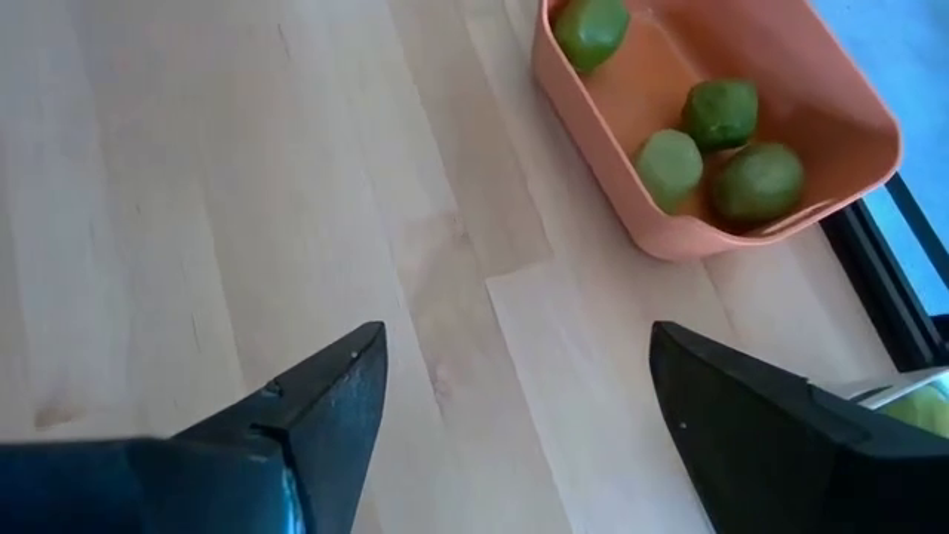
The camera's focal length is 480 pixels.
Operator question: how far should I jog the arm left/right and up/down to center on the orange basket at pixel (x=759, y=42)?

Right 6.7 inches / up 3.2 inches

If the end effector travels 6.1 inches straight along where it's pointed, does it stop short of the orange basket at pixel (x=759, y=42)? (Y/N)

Y

